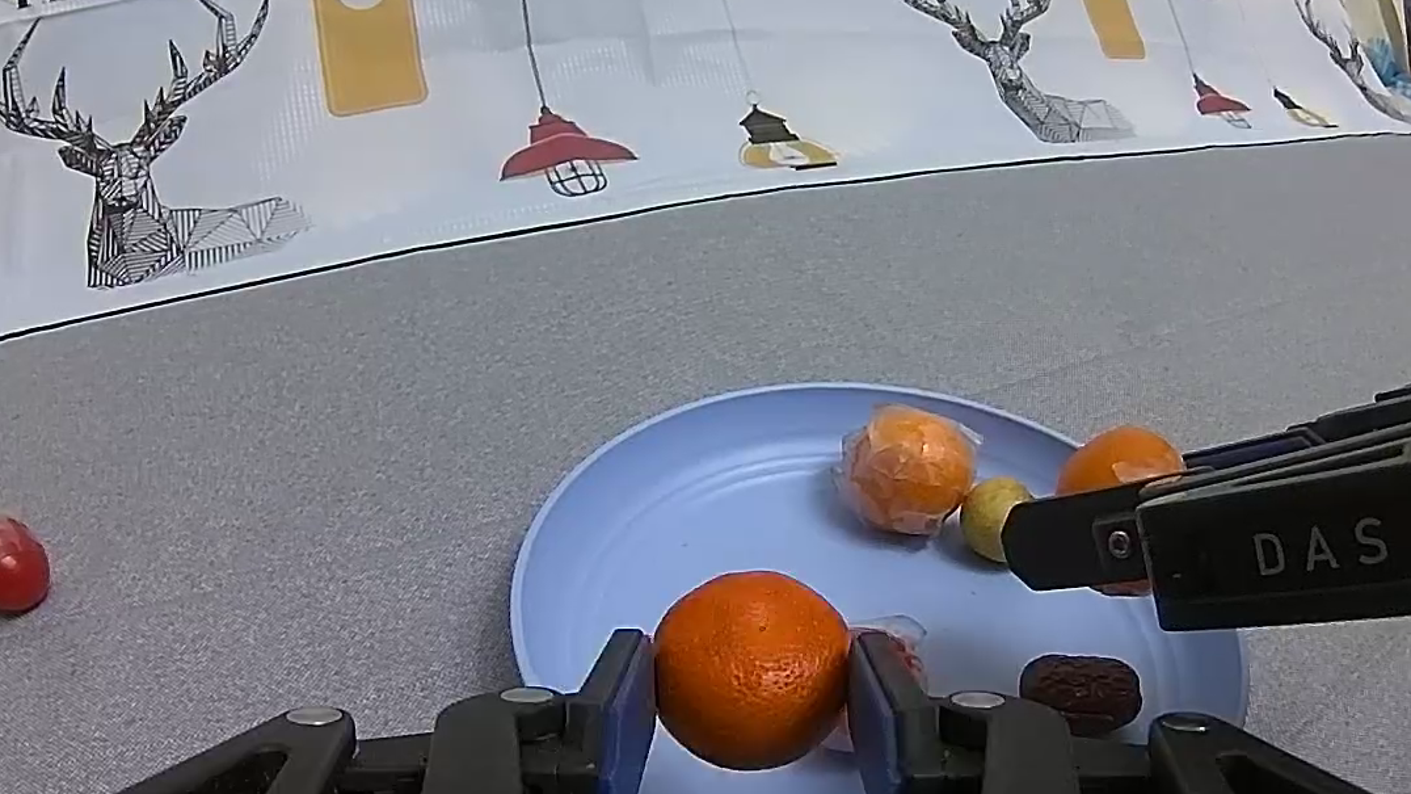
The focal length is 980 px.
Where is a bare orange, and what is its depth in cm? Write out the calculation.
Pixel: (753, 651)
Opposite edges: (751, 572), (751, 769)
Size in the image = 769 - 572 = 197 px
True size ≈ 3.3 cm
Distance = focal length * true size / size in the image = 980 * 3.3 / 197 = 16.4 cm
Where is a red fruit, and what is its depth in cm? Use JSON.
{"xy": [1, 562], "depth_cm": 23.1}
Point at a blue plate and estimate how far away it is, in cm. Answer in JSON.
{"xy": [716, 484], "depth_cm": 31.7}
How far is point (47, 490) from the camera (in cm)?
28.8
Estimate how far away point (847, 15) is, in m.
0.66
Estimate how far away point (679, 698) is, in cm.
15.2
